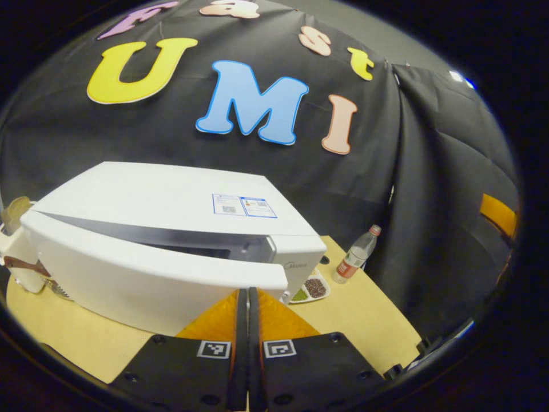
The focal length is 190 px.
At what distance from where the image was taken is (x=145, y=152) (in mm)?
427

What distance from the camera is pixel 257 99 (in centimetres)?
50.5

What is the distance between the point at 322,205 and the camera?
0.79m

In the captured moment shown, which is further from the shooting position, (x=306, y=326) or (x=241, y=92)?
(x=241, y=92)

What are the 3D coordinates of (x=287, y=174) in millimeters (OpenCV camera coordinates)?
(52, -136, 696)

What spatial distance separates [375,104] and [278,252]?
967 millimetres

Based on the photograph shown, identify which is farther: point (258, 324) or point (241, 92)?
point (241, 92)

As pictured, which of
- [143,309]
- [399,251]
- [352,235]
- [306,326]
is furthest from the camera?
[352,235]

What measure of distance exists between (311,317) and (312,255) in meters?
0.30

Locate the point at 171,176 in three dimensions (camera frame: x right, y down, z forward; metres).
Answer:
(-0.201, -0.068, 0.315)

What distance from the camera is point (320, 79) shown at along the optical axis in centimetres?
55.0

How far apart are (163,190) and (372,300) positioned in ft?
2.21

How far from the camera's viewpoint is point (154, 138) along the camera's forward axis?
0.42 metres

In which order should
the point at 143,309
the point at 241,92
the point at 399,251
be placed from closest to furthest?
the point at 143,309 → the point at 241,92 → the point at 399,251

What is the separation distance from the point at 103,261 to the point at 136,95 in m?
0.53

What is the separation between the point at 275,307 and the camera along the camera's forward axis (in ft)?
0.34

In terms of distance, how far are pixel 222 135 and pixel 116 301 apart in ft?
1.83

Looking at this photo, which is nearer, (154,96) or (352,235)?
(154,96)

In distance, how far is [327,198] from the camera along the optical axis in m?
0.79

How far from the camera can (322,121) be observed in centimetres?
64.0

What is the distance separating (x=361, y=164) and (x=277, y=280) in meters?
0.83

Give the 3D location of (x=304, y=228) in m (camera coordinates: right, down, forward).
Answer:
(0.044, 0.036, 0.258)

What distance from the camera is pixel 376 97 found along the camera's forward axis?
2.222 feet
